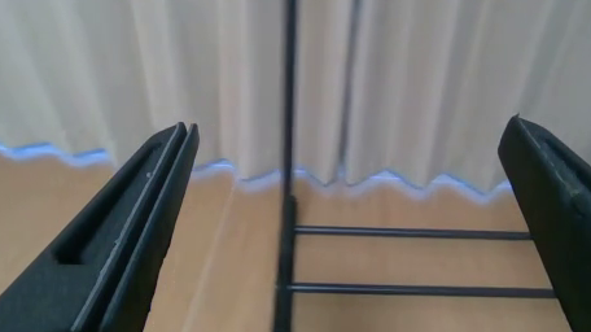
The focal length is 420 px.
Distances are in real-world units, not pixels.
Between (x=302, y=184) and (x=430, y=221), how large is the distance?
0.351 meters

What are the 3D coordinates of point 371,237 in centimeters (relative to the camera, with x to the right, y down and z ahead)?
(18.4, 17.2, 101.1)

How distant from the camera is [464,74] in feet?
3.089

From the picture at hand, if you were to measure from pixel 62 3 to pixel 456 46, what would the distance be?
0.868 meters

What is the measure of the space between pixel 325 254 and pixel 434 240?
26.9cm

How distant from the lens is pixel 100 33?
97.9cm

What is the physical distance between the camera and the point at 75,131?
1.177m

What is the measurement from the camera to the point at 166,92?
1065mm

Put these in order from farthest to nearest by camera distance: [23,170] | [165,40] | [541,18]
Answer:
[23,170], [165,40], [541,18]

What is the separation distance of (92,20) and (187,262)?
0.586 meters

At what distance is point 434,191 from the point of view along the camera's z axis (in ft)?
3.712

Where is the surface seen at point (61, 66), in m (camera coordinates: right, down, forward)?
(-0.577, -0.247, 1.057)

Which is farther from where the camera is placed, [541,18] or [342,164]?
[342,164]

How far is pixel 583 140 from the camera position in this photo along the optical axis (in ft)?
3.210

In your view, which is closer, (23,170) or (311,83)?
(311,83)

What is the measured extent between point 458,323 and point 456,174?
42.5 cm

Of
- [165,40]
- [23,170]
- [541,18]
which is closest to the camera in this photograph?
[541,18]

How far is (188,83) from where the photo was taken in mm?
1024

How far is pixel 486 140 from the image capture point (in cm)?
102.0

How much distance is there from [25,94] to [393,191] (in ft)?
3.314

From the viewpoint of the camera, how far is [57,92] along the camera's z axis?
1.100 m

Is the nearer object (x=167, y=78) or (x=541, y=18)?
(x=541, y=18)

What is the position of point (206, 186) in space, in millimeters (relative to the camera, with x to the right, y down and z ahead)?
(-235, 52, 1141)
